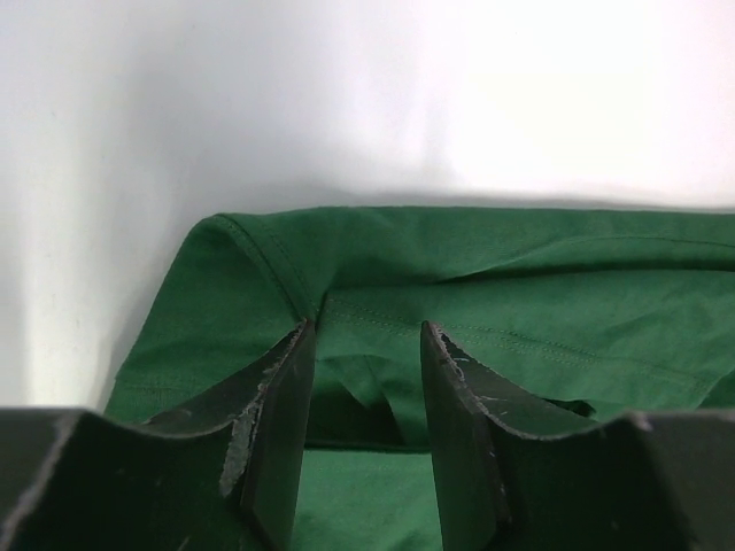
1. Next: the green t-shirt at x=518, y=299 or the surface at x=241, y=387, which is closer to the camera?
the surface at x=241, y=387
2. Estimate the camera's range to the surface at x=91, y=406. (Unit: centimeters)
about 16.4 cm
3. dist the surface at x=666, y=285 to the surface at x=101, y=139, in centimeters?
about 20.3 cm
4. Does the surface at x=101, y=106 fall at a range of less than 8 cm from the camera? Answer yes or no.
no
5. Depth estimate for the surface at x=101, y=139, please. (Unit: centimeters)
about 13.5 cm
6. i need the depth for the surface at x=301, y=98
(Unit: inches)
about 5.5 in
